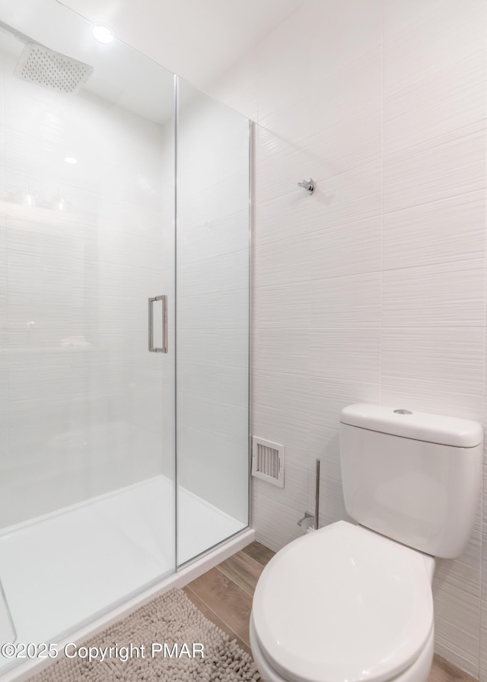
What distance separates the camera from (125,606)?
1217 millimetres

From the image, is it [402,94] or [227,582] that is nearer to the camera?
[402,94]

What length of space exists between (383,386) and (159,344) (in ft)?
3.66

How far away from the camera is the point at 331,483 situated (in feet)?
4.49

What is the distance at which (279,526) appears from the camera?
157 centimetres

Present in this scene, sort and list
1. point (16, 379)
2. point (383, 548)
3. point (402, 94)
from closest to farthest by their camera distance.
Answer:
point (383, 548) < point (402, 94) < point (16, 379)

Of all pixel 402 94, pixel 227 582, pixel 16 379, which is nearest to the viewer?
pixel 402 94

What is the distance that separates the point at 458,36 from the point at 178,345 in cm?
141

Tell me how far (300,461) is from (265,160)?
54.0 inches

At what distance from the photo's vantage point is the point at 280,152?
1.54 m

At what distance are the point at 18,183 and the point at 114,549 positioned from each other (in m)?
1.70

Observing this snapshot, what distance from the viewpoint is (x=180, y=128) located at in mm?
1572

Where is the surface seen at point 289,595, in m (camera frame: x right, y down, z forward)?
(0.10, 0.57, 0.77)

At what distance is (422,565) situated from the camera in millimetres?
859

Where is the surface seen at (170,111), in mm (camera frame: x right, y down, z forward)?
(-336, -1061, 1598)

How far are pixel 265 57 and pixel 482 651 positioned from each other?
93.1 inches

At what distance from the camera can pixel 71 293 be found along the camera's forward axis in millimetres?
1757

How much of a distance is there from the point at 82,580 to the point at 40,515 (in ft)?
1.78

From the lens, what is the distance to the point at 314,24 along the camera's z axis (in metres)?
1.39

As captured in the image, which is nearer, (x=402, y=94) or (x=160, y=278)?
(x=402, y=94)

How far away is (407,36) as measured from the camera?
112cm

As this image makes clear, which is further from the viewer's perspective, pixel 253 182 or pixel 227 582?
pixel 253 182

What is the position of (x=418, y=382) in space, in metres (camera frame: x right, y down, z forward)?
(0.57, 0.13, 1.12)
